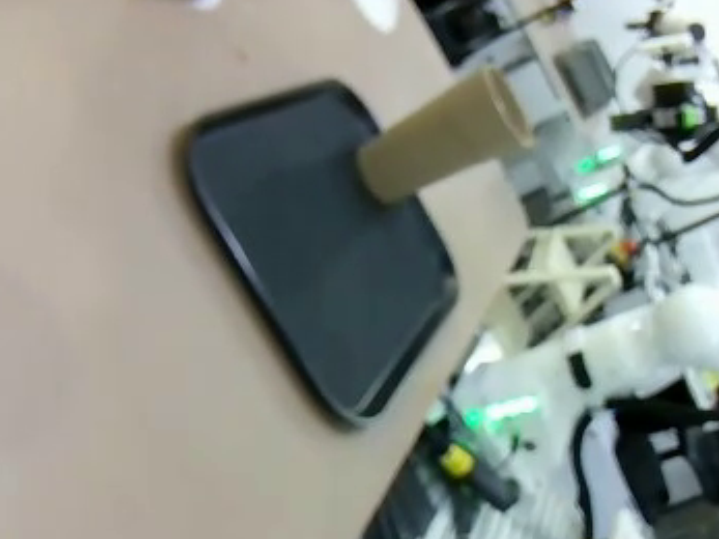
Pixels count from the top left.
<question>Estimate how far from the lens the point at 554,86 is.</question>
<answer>221.4 cm.</answer>
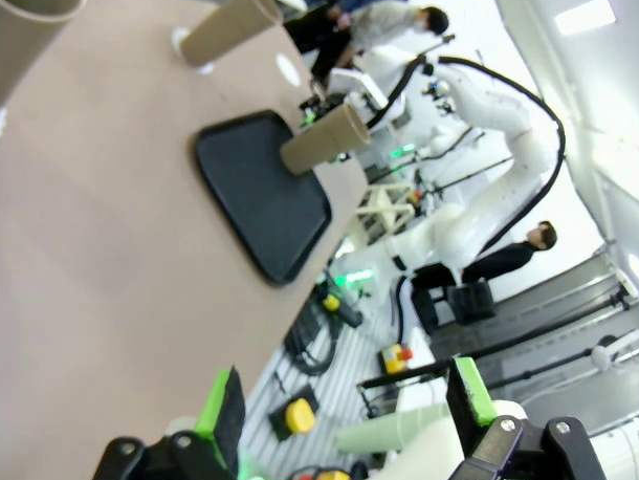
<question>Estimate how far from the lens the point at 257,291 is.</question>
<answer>52.0 cm.</answer>
